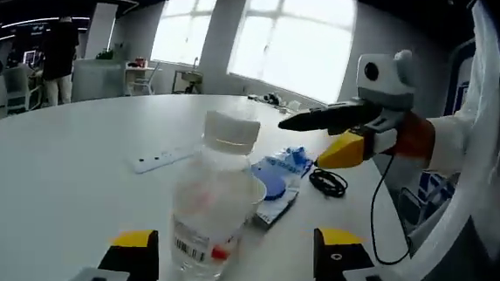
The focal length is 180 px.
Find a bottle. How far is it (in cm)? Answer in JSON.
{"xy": [215, 189], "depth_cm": 10.5}
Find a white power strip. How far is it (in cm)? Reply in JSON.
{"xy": [141, 165], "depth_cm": 32.5}
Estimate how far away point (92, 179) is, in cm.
24.1
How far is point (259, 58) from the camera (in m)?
2.514
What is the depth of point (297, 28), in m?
2.091
